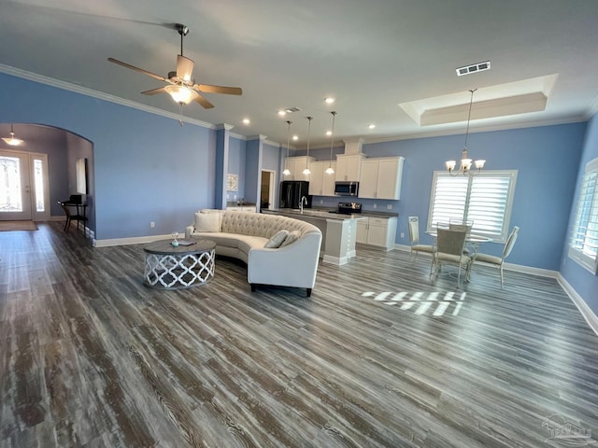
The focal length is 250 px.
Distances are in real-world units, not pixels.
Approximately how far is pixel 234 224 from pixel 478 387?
456cm

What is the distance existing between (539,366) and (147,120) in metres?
7.53

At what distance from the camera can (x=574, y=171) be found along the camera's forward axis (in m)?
4.73

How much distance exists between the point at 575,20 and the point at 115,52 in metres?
5.05

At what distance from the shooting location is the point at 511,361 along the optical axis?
2.30m

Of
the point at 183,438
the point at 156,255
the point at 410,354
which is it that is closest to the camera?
the point at 183,438

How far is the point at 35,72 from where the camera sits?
13.4 feet

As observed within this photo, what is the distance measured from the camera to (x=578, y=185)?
448cm

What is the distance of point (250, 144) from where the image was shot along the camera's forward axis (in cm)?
800

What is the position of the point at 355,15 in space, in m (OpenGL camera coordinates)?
(0.54, 1.98, -2.36)

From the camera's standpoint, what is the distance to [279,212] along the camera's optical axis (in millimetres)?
6078

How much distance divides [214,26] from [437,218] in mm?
6052

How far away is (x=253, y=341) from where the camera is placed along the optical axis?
2402 millimetres

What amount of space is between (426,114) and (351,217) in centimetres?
306

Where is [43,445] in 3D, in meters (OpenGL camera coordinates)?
(-1.38, -1.20, -1.34)

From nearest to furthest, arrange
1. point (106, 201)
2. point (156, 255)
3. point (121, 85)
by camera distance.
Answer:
point (156, 255), point (121, 85), point (106, 201)

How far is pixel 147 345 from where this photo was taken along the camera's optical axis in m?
2.24

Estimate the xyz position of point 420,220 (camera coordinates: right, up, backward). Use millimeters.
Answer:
(3216, 86, -6578)

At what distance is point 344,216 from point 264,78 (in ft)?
9.51

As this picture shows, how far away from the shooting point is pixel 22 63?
12.5ft

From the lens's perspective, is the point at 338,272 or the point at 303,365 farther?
the point at 338,272

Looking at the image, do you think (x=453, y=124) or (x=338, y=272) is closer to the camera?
(x=338, y=272)

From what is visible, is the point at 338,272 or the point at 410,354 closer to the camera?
the point at 410,354
